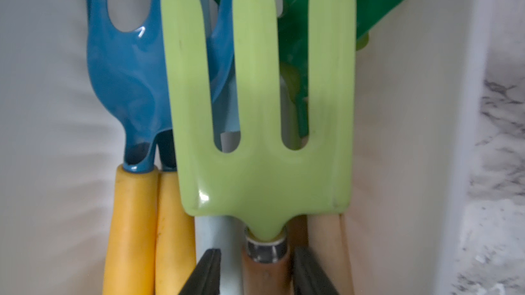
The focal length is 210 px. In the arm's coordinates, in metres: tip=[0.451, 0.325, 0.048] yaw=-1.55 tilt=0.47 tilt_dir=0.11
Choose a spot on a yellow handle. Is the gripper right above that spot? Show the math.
Yellow handle: at (130, 255)
Going straight down, the gripper lands at: (252, 262)
Gap right in the picture: about -0.052 m
Gap up in the picture: about 0.005 m
Picture right, in the arm's axes = (cos(yaw), sin(yaw)) = (cos(-1.55), sin(-1.55)) = (0.021, -1.000)
Picture up, in the arm's axes = (-sin(yaw), cos(yaw)) = (1.000, 0.021)
Move = gap right * picture right + gap up * picture up = -0.052 * (0.021, -1.000) + 0.005 * (1.000, 0.021) = (0.004, 0.052) m
Target = tip + move = (0.451, 0.325) + (0.004, 0.052) = (0.455, 0.377) m
Distance to move = sqrt(0.004^2 + 0.052^2) = 0.052 m
Lined up (within 0.02 m)? 0.052 >= 0.02, so no
